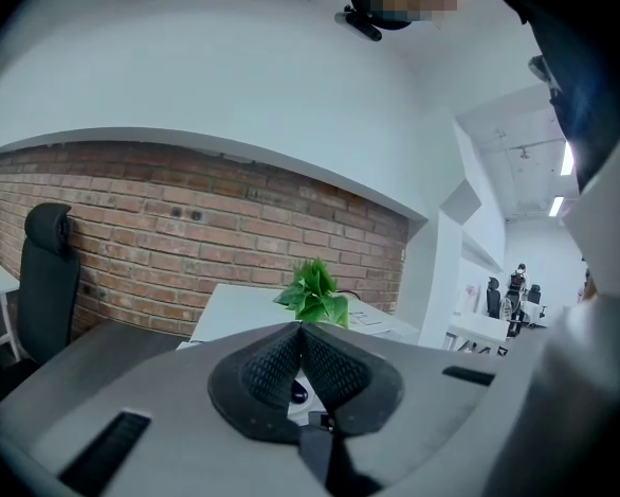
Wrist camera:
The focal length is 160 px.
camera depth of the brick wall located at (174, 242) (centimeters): 42.8
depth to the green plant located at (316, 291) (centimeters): 30.5
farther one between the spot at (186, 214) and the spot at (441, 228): spot at (441, 228)
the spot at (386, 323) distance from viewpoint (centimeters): 31.7
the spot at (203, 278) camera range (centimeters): 47.2
